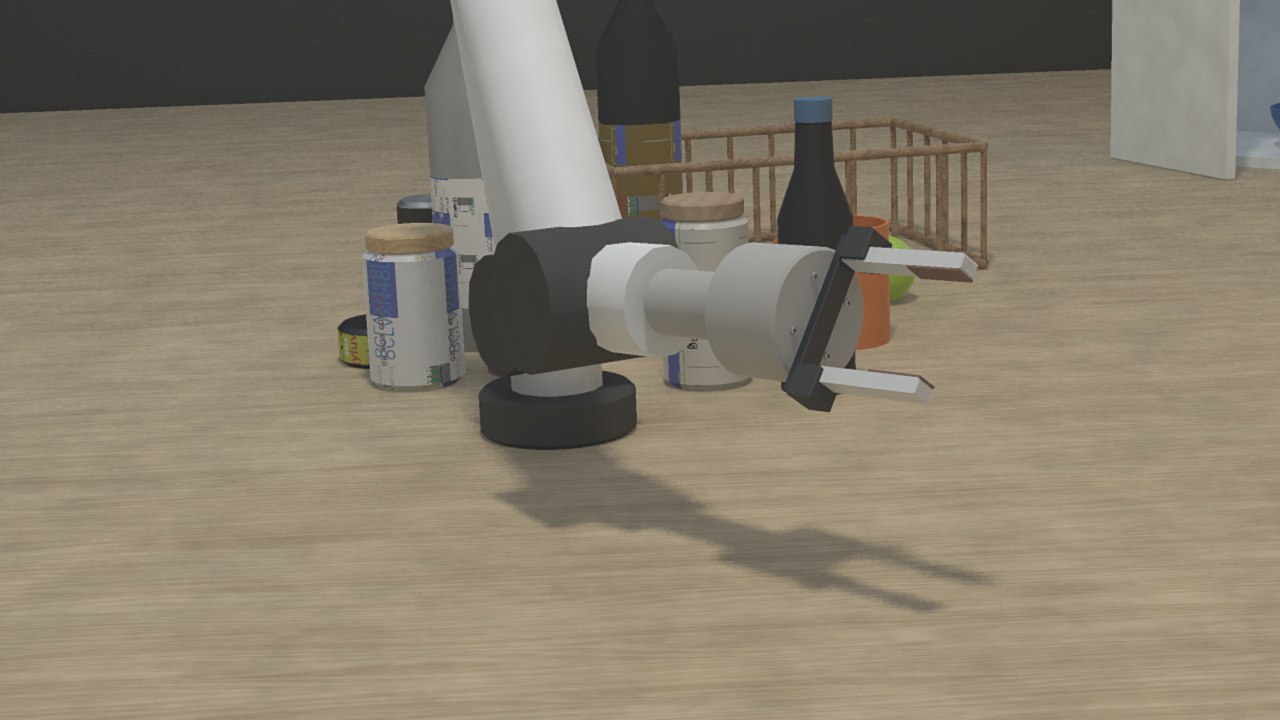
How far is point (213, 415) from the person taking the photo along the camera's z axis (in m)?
1.628

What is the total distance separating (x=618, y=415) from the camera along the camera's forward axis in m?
1.501

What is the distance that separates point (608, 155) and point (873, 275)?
1.612 ft

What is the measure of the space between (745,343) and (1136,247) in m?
1.152

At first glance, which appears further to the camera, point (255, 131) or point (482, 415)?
point (255, 131)

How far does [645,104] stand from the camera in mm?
2141

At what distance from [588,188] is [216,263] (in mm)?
1101

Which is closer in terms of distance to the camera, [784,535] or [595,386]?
[784,535]

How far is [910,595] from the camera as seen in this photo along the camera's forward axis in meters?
1.155

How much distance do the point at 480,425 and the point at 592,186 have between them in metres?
0.275

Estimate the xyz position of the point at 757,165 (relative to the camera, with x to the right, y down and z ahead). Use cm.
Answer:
(11.6, -19.2, 202.6)

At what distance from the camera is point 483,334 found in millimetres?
1519

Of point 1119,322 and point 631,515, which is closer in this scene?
point 631,515

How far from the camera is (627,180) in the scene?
7.088 ft

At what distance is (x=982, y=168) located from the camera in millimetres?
2085

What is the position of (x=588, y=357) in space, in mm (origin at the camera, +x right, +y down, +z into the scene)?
(-32, -2, 1281)

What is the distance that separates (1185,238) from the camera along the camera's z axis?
2.245 metres
